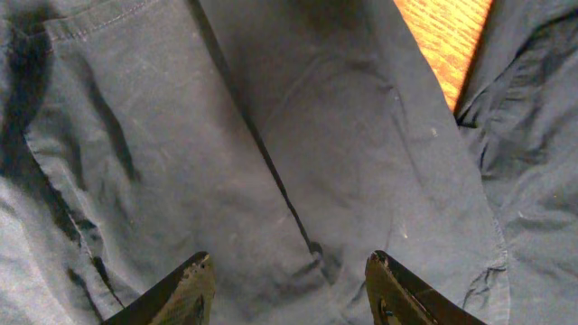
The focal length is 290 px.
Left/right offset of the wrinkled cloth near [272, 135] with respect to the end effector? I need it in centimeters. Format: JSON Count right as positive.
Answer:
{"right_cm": -1.3}
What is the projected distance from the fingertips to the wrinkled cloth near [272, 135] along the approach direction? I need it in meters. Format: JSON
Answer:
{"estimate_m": 0.122}
